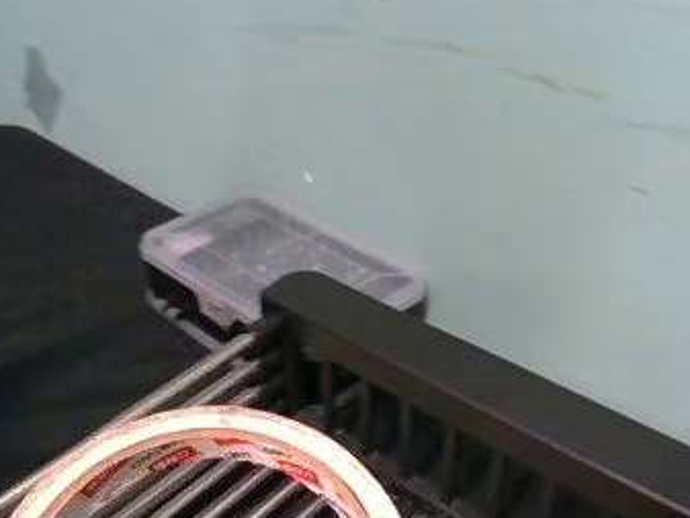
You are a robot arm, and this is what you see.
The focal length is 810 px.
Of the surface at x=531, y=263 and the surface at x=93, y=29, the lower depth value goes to the surface at x=531, y=263.
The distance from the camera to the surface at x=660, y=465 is 0.27 m.
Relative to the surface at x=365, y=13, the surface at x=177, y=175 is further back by 0.20 m.
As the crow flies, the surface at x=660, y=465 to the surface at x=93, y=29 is 0.52 m.
